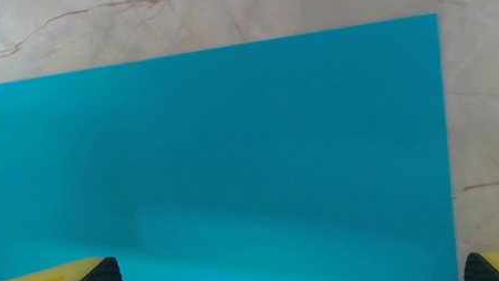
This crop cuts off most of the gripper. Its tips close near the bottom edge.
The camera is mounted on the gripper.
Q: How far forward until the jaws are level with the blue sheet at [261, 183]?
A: Approx. 12 mm.
